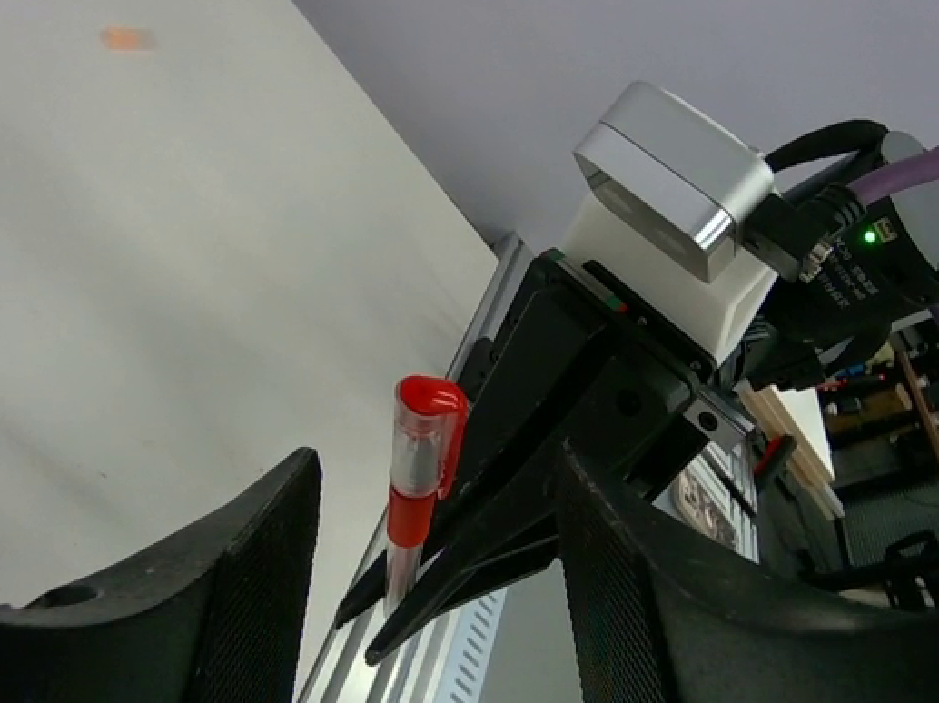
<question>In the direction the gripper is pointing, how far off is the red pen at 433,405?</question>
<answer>0.3 inches</answer>
